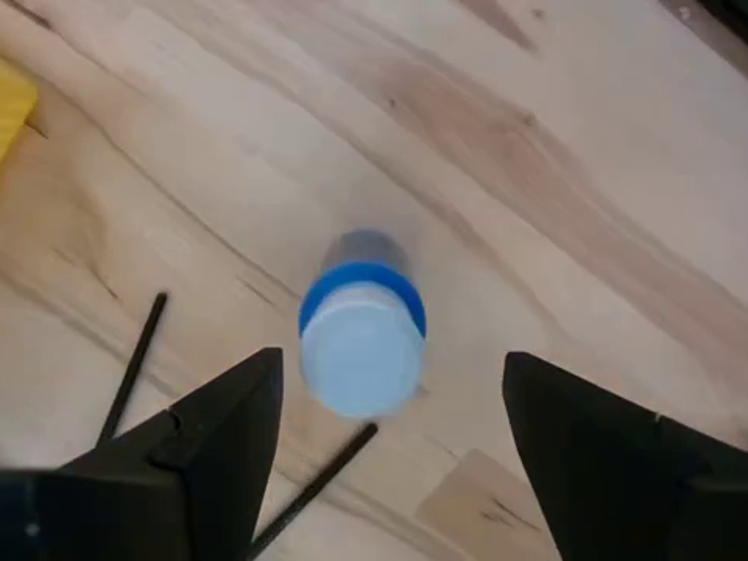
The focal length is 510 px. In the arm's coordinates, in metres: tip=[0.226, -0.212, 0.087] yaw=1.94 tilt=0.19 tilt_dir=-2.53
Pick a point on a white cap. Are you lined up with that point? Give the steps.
White cap: pixel (363, 342)
Going straight down, the gripper lands at: (394, 358)
Gap right in the image ≈ -0.007 m
Gap up in the image ≈ 0.003 m
Image right, in the arm's axes = (cos(yaw), sin(yaw)) = (cos(1.94), sin(1.94)) = (-0.361, 0.933)
Image up, in the arm's axes = (-sin(yaw), cos(yaw)) = (-0.933, -0.361)
Move = gap right × image right + gap up × image up = -0.007 × (-0.361, 0.933) + 0.003 × (-0.933, -0.361) = (0.000, -0.008) m
Target = tip + move = (0.226, -0.212) + (0.000, -0.008) = (0.226, -0.220) m
Distance to move = √(0.000² + (-0.008)²) = 0.008 m
Lined up (within 0.02 m)? 0.008 < 0.02, so yes
